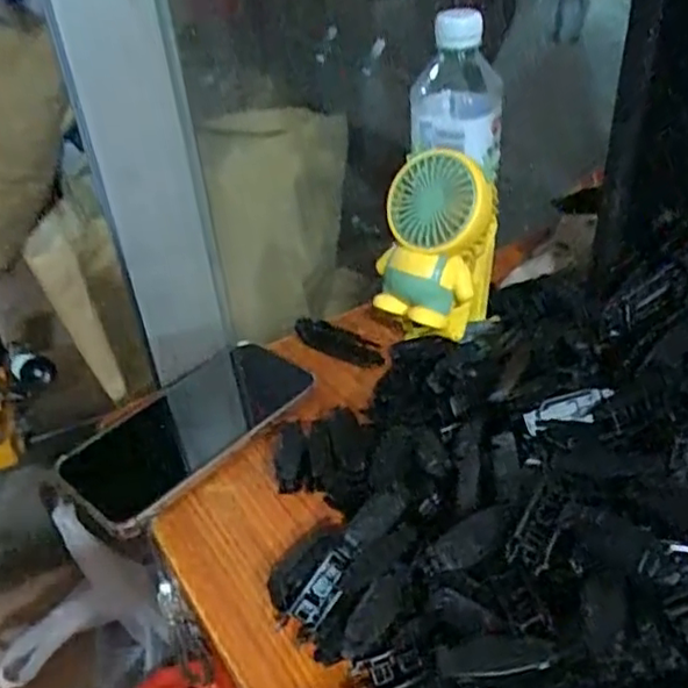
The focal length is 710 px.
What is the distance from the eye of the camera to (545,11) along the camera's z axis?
1.050m

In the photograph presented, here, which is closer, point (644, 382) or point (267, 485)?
point (644, 382)

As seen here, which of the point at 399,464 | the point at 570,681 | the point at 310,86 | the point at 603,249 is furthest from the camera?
the point at 310,86

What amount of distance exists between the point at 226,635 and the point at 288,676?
0.039m

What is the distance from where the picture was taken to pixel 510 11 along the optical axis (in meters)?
1.061

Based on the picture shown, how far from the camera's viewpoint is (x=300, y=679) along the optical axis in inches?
13.05

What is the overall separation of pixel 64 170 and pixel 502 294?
1.401 metres

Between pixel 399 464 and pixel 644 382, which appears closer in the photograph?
pixel 644 382

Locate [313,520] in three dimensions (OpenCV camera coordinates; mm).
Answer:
(-18, 101, 407)

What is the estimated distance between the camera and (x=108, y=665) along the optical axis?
3.111 ft

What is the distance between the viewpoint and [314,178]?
0.842 metres

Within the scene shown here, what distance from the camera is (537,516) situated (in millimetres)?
314

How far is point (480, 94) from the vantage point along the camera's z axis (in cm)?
53.6

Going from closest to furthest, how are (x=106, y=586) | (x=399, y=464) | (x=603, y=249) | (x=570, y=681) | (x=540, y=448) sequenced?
(x=570, y=681)
(x=540, y=448)
(x=399, y=464)
(x=603, y=249)
(x=106, y=586)

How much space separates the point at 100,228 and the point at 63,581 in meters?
0.672

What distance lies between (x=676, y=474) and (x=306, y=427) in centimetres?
22.5

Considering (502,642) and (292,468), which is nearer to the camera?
(502,642)

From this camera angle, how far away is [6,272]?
1719 mm

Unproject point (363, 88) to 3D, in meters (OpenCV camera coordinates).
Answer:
(0.022, -0.295, 0.819)

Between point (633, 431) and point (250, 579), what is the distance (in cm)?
20.9

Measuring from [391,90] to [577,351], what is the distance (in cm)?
54.9

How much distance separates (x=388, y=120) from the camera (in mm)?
924

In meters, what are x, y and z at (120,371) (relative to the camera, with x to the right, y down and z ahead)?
(-0.210, 0.026, 0.665)
